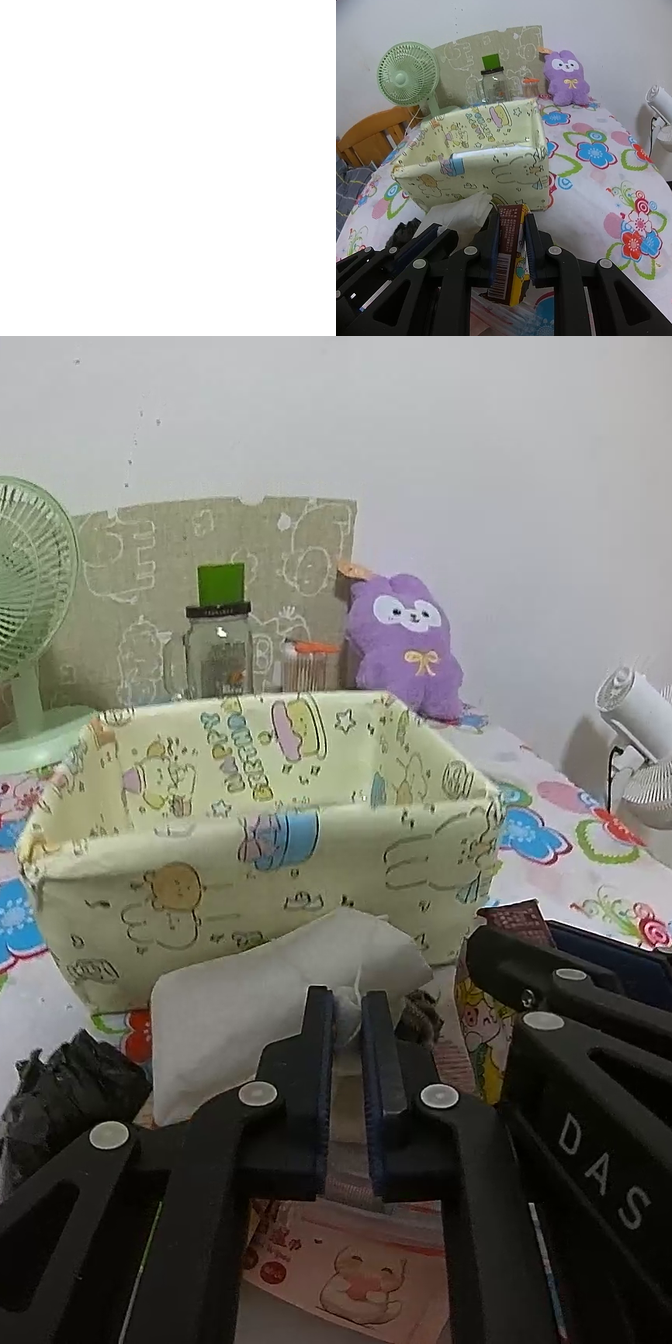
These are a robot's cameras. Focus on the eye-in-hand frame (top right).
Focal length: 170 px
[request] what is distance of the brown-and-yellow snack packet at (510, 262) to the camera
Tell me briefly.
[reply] From the lens, the brown-and-yellow snack packet at (510, 262) is about 89 mm away.
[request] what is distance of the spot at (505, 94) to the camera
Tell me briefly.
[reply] From the lens, the spot at (505, 94) is about 474 mm away.
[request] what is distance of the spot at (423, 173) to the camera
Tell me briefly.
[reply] From the lens, the spot at (423, 173) is about 172 mm away.
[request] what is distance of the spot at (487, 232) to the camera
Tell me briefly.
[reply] From the lens, the spot at (487, 232) is about 92 mm away.
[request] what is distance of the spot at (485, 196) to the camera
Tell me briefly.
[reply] From the lens, the spot at (485, 196) is about 171 mm away.
